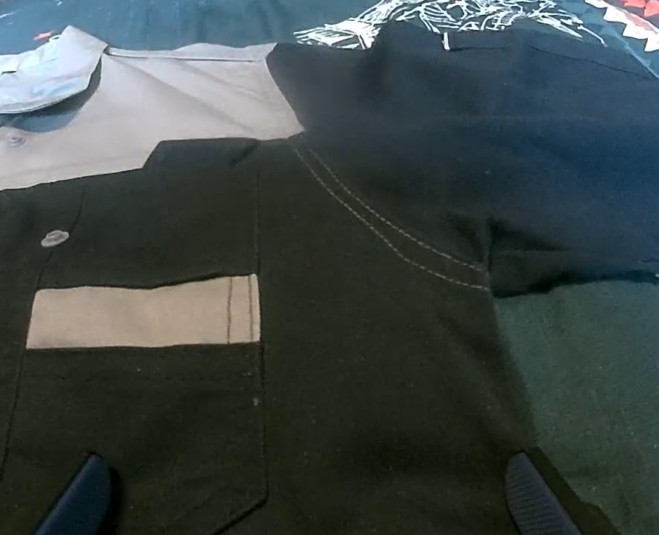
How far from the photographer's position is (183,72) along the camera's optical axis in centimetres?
26.6

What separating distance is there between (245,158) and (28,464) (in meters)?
0.14

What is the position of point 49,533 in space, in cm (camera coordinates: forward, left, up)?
(6.4, 5.3, -4.9)

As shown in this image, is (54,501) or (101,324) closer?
(54,501)

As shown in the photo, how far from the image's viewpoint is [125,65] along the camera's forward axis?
0.28 metres

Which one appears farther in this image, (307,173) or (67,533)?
(307,173)

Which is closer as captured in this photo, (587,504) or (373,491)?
(587,504)

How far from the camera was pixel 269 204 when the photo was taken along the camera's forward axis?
161 millimetres

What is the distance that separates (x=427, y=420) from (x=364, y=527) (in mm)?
31

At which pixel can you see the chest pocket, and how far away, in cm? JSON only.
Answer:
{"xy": [142, 433], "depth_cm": 10.5}

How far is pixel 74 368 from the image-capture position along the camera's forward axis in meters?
0.12

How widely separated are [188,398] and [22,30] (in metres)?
0.57

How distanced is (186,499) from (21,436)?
5.4 centimetres

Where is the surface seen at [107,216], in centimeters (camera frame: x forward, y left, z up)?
(16.3, 8.6, 2.2)

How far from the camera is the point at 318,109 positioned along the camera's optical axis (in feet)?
0.70

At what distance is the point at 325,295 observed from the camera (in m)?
0.13

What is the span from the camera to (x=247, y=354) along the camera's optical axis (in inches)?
4.71

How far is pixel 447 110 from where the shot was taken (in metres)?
0.20
